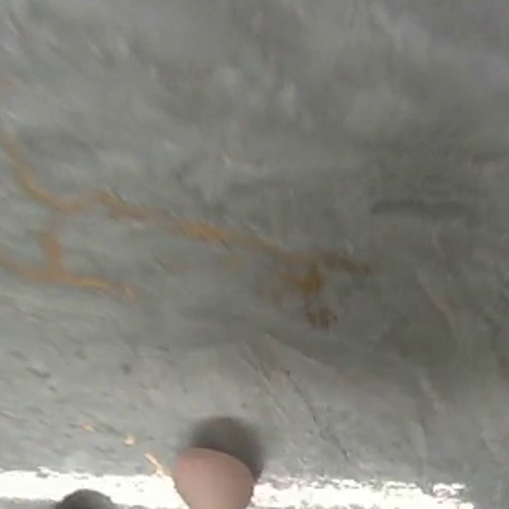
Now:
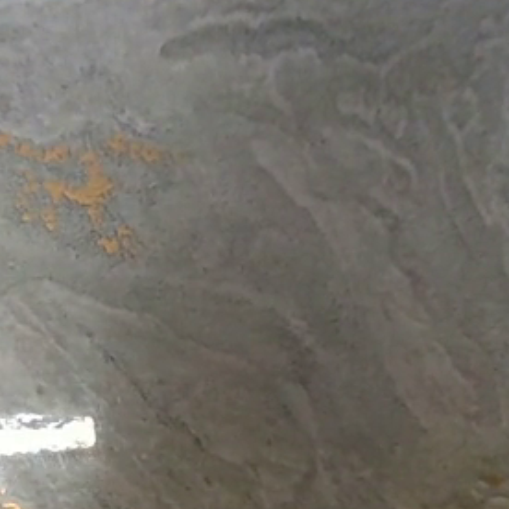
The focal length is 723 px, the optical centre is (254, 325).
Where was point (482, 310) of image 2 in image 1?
out of view
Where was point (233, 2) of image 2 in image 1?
[419, 188]
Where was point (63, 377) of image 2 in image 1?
[262, 398]
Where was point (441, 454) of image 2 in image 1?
[506, 481]
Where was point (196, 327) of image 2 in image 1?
[359, 376]
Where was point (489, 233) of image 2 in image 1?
out of view
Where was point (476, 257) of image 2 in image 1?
out of view
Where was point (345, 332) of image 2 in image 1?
[455, 392]
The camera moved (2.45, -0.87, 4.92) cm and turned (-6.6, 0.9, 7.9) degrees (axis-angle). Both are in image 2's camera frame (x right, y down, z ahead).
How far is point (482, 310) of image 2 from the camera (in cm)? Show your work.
Same point in image 1: out of view, so can't triangulate
Depth ~ 8.1 cm
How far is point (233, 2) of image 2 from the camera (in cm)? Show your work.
Same point in image 1: (419, 188)
Lens distortion: small
Corrected for the turn = (419, 188) rotated by (6.6, -0.9, -7.9) degrees = (385, 79)
Disparity in x = 385 - 233 = 152 px
Pixels from centre = 385 - 254 = 131 px
Depth = (focal length * move right - pixels from centre * move ahead) / disparity = (723 * 2.45 - 131 * 4.92) / 152 = (1771.35 - 644.52) / 152 = 1126.83 / 152 = 7.4 cm
